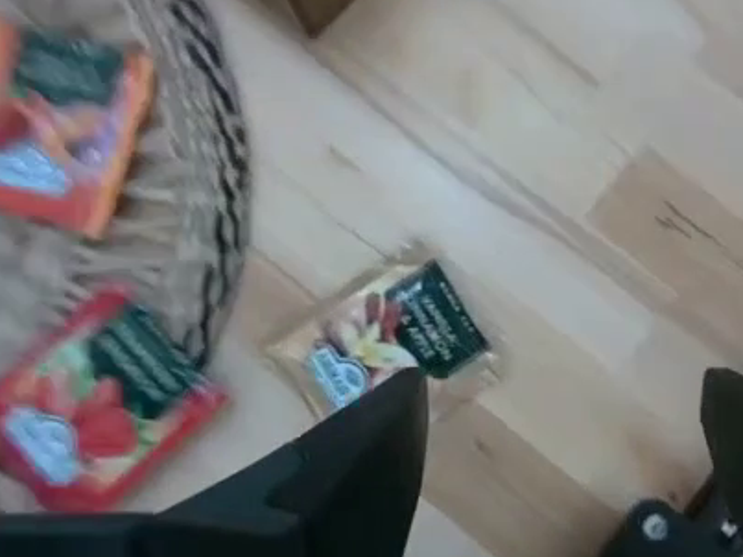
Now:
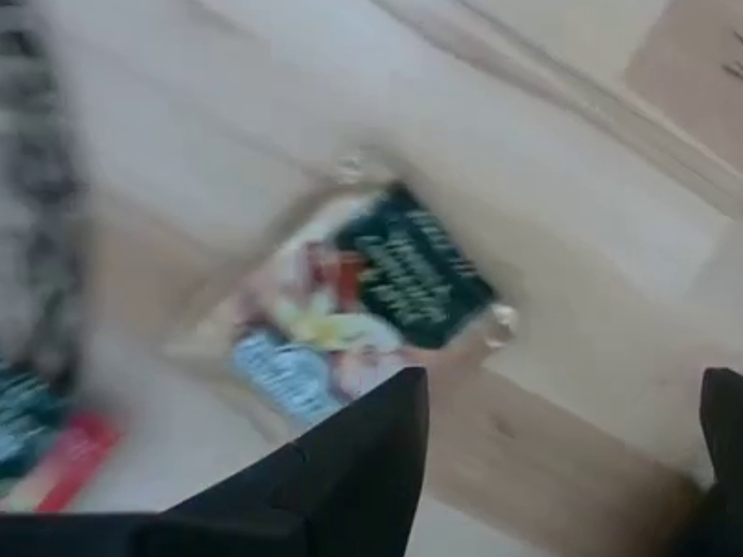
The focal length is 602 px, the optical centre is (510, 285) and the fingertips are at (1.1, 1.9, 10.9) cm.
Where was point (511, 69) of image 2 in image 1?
[516, 205]
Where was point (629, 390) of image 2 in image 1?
[577, 433]
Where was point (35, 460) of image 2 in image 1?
[166, 410]
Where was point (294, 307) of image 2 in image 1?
[354, 333]
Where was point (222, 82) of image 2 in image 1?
[341, 195]
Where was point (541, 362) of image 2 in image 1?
[517, 403]
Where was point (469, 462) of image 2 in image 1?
[457, 473]
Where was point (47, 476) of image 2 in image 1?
[169, 423]
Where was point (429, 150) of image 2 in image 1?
[457, 248]
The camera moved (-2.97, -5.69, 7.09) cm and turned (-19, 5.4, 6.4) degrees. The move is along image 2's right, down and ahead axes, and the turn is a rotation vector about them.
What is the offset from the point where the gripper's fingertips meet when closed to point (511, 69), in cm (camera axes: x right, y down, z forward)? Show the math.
Same point in image 1: (516, 205)
Lens distortion: small
Corrected for the turn = (516, 205) rotated by (19, -5.4, -6.4) degrees = (434, -13)
Shift in y = -13 - 69 = -82 px
Pixels from centre = -13 - 285 = -298 px
Depth = (focal length × move down - pixels from centre × move ahead) / shift = (602 × (-5.69) - (-298) × 7.09) / (-82) = (-3425.38 - (-2112.82)) / (-82) = -1312.56 / (-82) = 16.0 cm
Right of the camera = (x - centre x) × depth / focal length = (511 - 510) × 16.0 / 602 = 0.0 cm
Down from the camera = (y - centre y) × depth / focal length = (69 - 285) × 16.0 / 602 = -5.7 cm
From the fingertips = (right, down, depth) - fingertips = (0.0, -5.7, 16.0) - (1.1, 1.9, 10.9) = (-1.1, -7.6, 5.1) cm
Is that point where the fingertips would close? no
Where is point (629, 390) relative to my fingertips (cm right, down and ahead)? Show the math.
Same point in image 1: (577, 433)
Lens distortion: small
Corrected for the turn = (577, 433) rotated by (19, -5.4, -6.4) degrees = (523, 225)
Shift in y = 225 - 390 = -165 px
Pixels from centre = 225 - 285 = -60 px
Depth = (focal length × move down - pixels from centre × move ahead) / shift = (602 × (-5.69) - (-60) × 7.09) / (-165) = (-3425.38 - (-425.4)) / (-165) = -2999.98 / (-165) = 18.2 cm
Right of the camera = (x - centre x) × depth / focal length = (629 - 510) × 18.2 / 602 = 3.6 cm
Down from the camera = (y - centre y) × depth / focal length = (390 - 285) × 18.2 / 602 = 3.2 cm
From the fingertips = (right, down, depth) - fingertips = (3.6, 3.2, 18.2) - (1.1, 1.9, 10.9) = (2.5, 1.3, 7.3) cm
Is that point where the fingertips would close? no
